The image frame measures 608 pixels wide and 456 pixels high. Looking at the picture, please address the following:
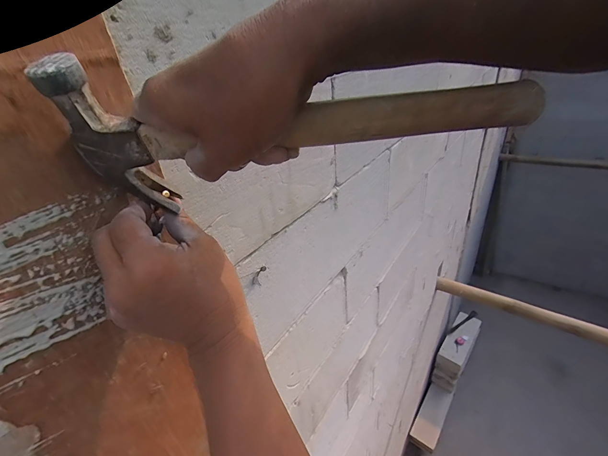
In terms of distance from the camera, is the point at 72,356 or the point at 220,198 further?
the point at 220,198

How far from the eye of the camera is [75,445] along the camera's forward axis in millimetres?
285

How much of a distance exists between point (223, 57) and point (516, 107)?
0.622ft

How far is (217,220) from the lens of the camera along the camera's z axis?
1.220 ft

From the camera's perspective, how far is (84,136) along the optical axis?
0.211 meters

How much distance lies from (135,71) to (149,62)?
0.60 inches

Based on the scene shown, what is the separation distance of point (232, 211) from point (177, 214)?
122 millimetres

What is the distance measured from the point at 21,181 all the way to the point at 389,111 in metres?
0.251

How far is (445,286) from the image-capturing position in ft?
6.401

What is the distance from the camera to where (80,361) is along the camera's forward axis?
0.270 m

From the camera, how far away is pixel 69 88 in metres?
0.187

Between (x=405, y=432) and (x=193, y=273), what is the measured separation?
2.633 meters

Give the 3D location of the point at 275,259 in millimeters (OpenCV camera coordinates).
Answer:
(-45, 50, 489)

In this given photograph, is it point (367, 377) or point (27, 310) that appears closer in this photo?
point (27, 310)

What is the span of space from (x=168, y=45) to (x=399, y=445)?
9.318 ft

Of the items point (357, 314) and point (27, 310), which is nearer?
point (27, 310)

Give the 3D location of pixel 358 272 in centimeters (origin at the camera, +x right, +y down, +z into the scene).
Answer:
(13.7, 11.3, 78.7)

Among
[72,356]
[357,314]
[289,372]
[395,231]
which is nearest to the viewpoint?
[72,356]

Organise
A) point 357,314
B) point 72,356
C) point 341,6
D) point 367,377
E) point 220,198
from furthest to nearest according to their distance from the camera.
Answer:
point 367,377, point 357,314, point 220,198, point 72,356, point 341,6

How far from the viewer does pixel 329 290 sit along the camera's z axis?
0.676 m

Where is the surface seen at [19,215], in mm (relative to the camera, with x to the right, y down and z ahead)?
(-194, -8, 212)

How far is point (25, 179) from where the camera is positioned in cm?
21.0

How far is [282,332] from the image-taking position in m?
0.561
